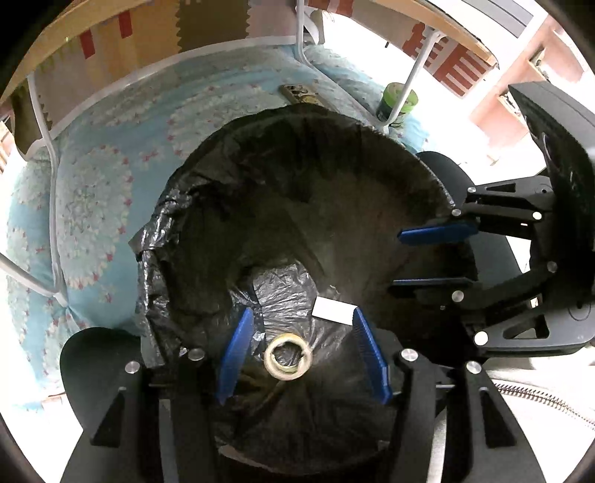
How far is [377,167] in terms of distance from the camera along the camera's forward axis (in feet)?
0.570

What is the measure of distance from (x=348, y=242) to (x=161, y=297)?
0.193m

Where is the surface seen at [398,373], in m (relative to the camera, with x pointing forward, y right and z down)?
(0.069, 0.034, 0.043)

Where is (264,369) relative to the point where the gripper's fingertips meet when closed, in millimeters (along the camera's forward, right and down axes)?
(77, -39, 82)

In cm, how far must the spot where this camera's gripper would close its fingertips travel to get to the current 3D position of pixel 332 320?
13.8

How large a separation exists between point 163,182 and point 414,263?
12.55 inches

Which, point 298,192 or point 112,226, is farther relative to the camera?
point 112,226

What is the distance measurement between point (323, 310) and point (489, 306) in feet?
0.646

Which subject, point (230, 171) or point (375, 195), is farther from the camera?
point (375, 195)

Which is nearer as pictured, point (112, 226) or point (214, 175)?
point (214, 175)

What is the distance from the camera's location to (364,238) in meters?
0.233

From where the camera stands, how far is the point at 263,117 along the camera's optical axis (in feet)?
0.410

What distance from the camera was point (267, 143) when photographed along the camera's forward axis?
0.133 metres

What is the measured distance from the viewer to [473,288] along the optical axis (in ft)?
0.319

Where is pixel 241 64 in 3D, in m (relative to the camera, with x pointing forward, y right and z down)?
(0.360, -0.136, -0.419)

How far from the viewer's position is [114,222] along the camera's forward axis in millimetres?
228

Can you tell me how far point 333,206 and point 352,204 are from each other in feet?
0.062

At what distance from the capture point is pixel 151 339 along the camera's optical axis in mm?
82

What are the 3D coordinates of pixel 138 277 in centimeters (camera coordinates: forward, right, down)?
(8.9, -7.9, 1.1)

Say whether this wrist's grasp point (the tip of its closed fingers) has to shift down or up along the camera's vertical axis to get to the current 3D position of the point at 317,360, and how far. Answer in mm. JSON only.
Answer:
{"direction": "down", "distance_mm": 84}

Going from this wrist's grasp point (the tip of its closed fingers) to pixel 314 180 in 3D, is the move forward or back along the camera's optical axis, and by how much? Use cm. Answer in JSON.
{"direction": "forward", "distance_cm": 5.9}

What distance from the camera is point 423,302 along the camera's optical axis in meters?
0.117

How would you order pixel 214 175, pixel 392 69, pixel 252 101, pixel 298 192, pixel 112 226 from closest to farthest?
pixel 214 175 → pixel 298 192 → pixel 112 226 → pixel 252 101 → pixel 392 69

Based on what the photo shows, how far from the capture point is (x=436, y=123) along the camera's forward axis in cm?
47.5

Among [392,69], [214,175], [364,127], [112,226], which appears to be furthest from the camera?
[392,69]

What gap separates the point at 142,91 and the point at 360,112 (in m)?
0.467
